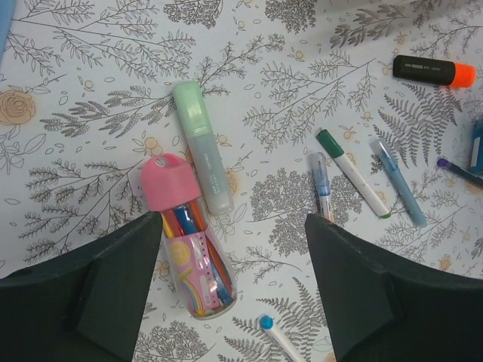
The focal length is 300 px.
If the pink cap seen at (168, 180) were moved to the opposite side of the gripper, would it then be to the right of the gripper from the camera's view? yes
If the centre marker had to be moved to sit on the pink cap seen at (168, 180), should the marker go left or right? left
